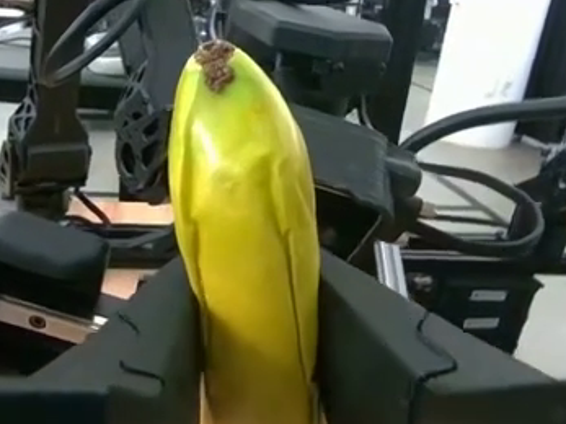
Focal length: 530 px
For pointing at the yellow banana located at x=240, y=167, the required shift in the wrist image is up.
